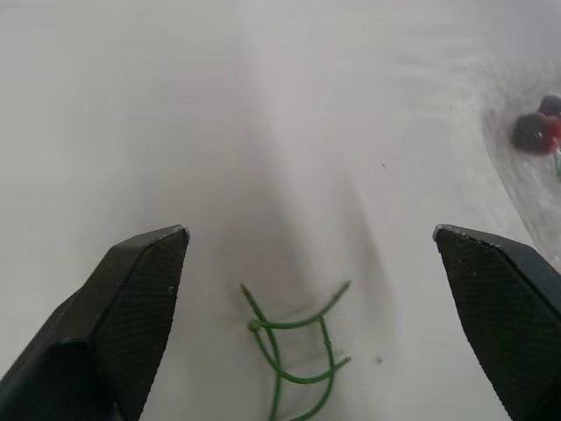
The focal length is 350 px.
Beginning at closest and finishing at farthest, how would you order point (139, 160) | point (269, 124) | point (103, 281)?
1. point (103, 281)
2. point (139, 160)
3. point (269, 124)

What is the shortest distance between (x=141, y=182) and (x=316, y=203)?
0.241 ft

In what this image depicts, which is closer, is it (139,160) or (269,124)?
(139,160)

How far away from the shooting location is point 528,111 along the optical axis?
10.86 inches

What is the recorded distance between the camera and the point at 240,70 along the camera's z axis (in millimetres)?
159

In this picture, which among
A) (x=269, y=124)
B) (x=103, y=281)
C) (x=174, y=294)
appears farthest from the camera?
(x=269, y=124)

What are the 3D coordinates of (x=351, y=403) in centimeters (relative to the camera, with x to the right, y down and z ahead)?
(2.7, 7.5, 13.3)

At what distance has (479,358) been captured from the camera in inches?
3.05

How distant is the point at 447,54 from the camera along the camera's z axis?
0.247 metres

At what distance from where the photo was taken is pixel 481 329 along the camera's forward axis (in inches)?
3.03

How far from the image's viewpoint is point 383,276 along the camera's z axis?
0.517ft

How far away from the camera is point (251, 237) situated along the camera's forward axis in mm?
135

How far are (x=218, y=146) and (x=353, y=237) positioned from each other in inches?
2.84

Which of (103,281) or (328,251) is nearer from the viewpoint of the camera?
(103,281)

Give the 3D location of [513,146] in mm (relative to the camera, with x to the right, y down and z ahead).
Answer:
(169, -47, 248)

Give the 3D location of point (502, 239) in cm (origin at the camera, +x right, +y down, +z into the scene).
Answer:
(5.0, 0.7, 7.7)

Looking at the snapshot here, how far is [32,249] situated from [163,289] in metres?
0.051

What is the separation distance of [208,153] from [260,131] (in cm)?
2.8

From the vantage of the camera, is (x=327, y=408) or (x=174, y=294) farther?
(x=327, y=408)

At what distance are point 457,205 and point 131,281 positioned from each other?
187mm

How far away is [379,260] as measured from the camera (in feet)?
0.524

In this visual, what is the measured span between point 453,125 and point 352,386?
0.573 ft

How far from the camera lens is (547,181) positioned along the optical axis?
0.254 m
